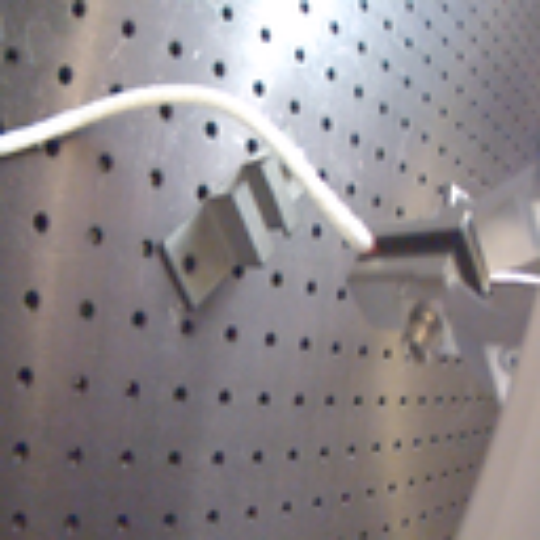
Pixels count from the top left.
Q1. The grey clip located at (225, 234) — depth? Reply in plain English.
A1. Its depth is about 21.1 centimeters.

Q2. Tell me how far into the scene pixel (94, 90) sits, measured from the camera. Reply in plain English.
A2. 17.6 centimeters.

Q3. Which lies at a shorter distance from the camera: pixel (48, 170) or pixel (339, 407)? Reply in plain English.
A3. The closer one is pixel (48, 170).

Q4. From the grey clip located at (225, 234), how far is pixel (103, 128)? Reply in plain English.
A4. They're about 6.9 centimeters apart.

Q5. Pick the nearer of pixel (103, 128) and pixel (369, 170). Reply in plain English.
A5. Closer: pixel (103, 128)

